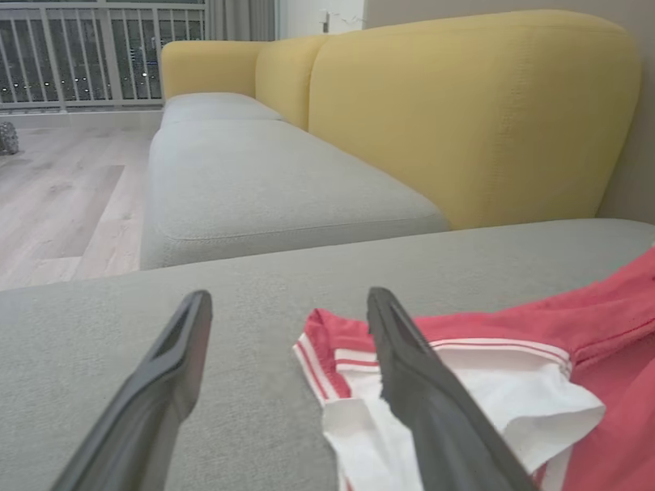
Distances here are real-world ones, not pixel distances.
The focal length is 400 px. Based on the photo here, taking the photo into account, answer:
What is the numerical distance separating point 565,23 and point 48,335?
2.805 ft

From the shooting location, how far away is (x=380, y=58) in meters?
1.084

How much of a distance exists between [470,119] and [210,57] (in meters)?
2.362

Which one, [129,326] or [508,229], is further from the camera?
[508,229]

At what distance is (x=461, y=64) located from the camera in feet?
2.570

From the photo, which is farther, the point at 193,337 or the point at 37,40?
the point at 37,40

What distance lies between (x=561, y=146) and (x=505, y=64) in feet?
0.580

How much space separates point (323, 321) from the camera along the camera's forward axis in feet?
0.992

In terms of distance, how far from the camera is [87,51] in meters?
3.290

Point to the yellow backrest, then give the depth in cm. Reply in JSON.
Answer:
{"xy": [473, 112], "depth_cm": 75.5}

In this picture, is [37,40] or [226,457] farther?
[37,40]

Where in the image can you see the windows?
[92,47]

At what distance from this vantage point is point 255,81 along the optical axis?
270.5 centimetres

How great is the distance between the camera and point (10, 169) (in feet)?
6.832

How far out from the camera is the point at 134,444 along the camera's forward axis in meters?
0.058

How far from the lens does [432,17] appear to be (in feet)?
4.526

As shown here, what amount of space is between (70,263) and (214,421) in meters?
1.179

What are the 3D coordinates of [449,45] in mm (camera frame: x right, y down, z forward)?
(242, -399, 830)

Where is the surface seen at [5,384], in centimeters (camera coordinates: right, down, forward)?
(-23.4, 10.1, 25.5)
